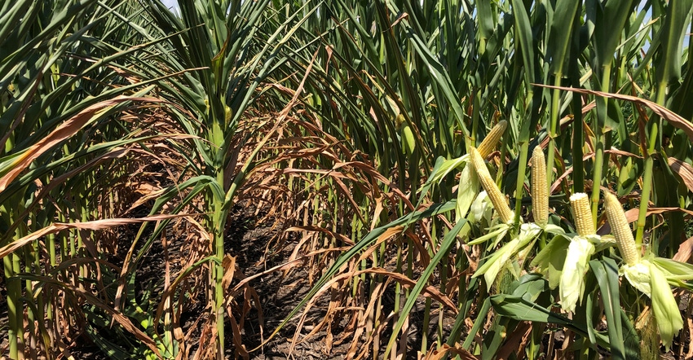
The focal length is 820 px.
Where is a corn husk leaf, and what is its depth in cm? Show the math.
Location: (664, 307)
Endpoints: (655, 265), (668, 349)
Apparent size = sqrt((668 - 655)**2 + (349 - 265)**2) = 85 px
Actual size ~ 16.8 cm
Distance from the camera = focal length * actual size / apparent size = 820 * 16.8 / 85 = 162.1 cm
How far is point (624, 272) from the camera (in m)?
1.716
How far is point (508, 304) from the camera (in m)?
1.897
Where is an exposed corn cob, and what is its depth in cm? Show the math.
Location: (539, 188)
Endpoints: (537, 147), (541, 226)
Apparent size = sqrt((541 - 537)**2 + (226 - 147)**2) = 79 px
Actual size ~ 17.6 cm
Distance from the camera = focal length * actual size / apparent size = 820 * 17.6 / 79 = 182.7 cm
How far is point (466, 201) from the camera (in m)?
2.022
